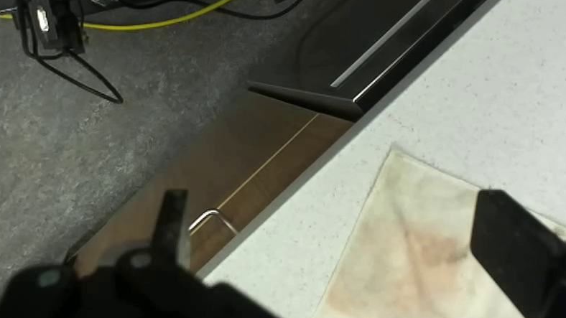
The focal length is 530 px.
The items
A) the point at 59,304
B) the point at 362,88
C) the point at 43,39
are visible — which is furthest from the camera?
the point at 362,88

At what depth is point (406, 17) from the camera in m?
0.65

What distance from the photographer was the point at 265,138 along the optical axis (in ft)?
2.52

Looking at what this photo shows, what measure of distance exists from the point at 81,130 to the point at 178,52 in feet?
1.06

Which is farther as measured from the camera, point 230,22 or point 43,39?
point 230,22

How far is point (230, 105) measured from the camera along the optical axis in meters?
1.37

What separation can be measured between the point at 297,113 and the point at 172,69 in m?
0.68

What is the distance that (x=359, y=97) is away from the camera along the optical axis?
544mm

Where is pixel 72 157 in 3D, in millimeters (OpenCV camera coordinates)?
(-549, -3, 1329)

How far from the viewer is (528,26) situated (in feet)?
1.66

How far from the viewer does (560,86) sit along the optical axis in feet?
1.72

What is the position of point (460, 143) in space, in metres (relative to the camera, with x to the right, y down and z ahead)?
(0.165, -0.015, 0.515)

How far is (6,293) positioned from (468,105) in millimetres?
474

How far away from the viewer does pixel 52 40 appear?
40.3cm

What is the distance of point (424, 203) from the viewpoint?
0.52 metres

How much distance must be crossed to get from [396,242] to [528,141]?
0.16 metres

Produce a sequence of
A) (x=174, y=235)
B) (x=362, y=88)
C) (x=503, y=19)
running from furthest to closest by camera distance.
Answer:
1. (x=362, y=88)
2. (x=503, y=19)
3. (x=174, y=235)

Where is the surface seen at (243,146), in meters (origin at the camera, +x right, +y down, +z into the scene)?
(-0.065, -0.021, 0.838)

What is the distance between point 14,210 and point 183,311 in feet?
4.66

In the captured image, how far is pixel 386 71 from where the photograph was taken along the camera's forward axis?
0.54 meters

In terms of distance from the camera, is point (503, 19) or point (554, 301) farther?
point (503, 19)

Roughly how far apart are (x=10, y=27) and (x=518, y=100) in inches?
46.23
